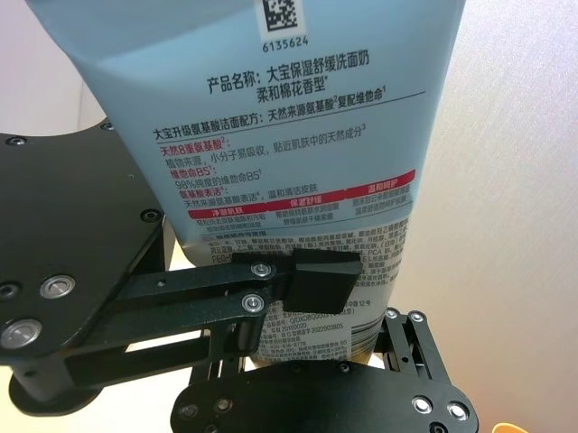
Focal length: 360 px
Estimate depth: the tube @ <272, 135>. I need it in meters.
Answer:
Around 0.065 meters.
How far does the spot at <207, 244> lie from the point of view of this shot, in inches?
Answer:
Roughly 3.2 inches.
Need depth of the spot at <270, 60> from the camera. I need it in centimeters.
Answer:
Maybe 5.7 centimeters.
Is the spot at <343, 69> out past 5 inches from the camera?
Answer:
no
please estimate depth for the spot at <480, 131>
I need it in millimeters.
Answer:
Estimated at 309 millimeters.
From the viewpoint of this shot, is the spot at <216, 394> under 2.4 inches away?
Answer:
no
